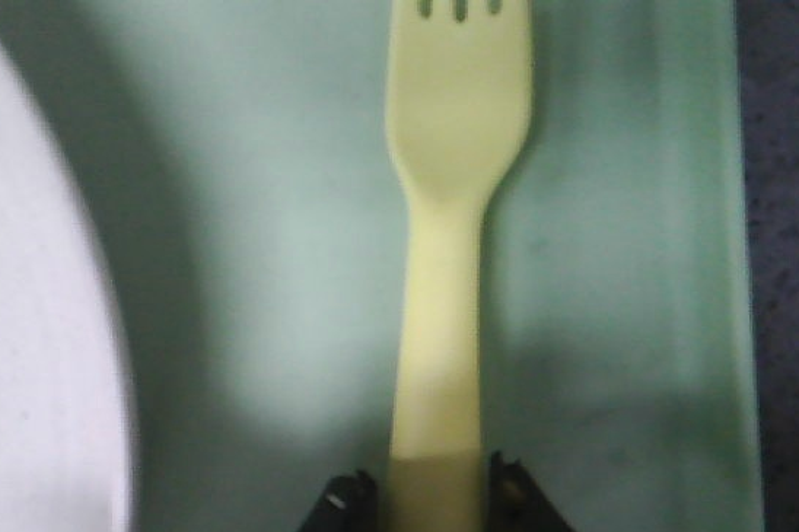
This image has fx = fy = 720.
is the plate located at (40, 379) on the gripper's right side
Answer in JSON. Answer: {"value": false}
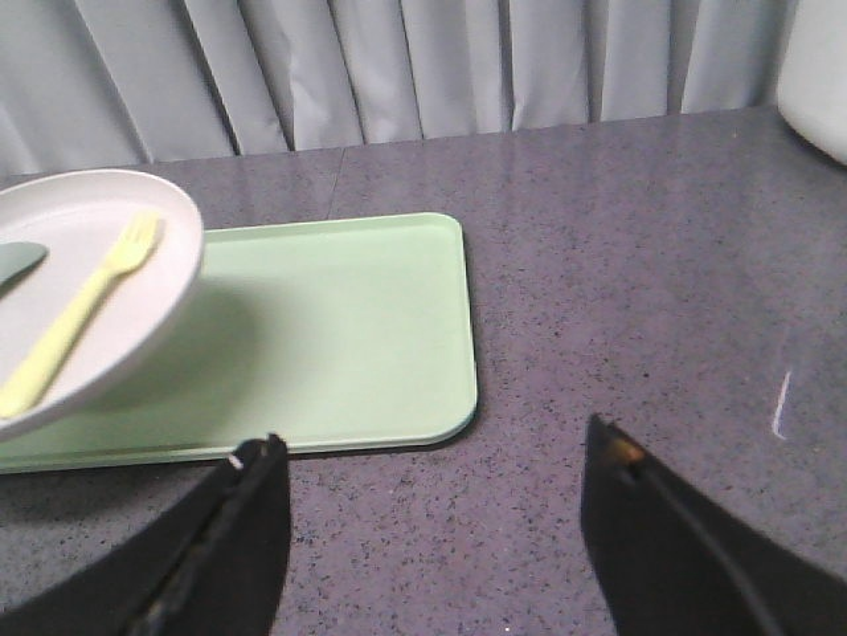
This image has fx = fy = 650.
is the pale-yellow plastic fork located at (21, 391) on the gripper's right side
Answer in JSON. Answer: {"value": false}
